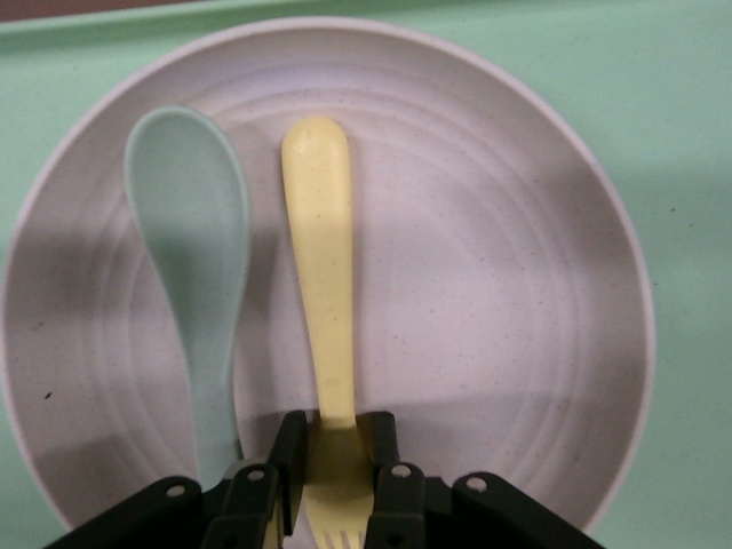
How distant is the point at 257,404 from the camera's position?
0.517ft

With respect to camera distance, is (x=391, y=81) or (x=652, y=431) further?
(x=652, y=431)

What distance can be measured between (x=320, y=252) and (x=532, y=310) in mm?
76

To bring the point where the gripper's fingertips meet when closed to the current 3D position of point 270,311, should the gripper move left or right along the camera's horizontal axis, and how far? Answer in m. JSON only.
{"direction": "left", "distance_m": 0.023}

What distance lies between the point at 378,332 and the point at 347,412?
0.094 ft

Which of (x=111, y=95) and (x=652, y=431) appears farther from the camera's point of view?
(x=652, y=431)

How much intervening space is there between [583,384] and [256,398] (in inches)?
4.47

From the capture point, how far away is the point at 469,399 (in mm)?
159

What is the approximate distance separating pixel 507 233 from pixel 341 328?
6.5 centimetres

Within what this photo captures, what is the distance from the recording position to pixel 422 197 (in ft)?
0.492

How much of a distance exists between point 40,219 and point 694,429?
23.1cm

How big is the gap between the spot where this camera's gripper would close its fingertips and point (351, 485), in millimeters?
25

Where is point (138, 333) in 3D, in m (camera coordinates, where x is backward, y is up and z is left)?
(-0.154, -0.020, 0.080)

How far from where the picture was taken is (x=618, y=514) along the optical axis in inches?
6.46

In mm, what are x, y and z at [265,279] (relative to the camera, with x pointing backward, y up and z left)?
(-152, -1, 35)

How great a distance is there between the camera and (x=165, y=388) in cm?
15.7

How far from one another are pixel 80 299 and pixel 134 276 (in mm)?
18

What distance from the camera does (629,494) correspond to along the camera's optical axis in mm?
163

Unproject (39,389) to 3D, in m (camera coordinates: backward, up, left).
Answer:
(-0.141, -0.036, 0.106)

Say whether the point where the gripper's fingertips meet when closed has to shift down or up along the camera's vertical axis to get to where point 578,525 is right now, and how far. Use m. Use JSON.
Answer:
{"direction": "down", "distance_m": 0.022}

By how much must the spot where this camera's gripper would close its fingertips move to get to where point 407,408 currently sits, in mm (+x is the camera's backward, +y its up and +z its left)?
(5, 12, -25)

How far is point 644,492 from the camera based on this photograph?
0.163 m

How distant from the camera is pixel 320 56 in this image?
131mm

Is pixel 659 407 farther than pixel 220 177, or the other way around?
pixel 659 407

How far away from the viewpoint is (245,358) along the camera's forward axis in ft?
0.510
